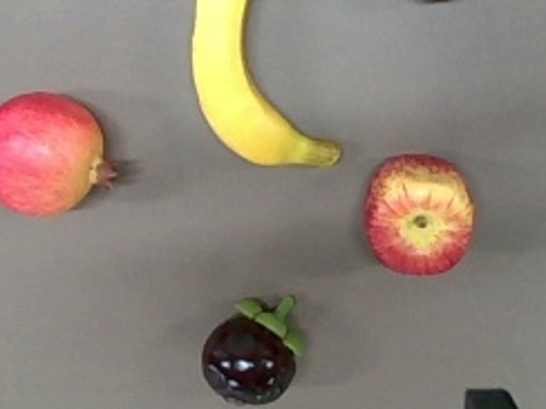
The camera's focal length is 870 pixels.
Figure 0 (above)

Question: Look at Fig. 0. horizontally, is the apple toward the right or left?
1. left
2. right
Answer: 2

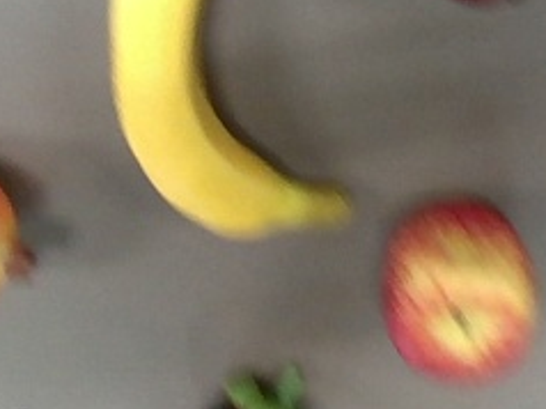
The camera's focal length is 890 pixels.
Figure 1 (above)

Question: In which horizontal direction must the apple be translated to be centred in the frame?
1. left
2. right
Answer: 1

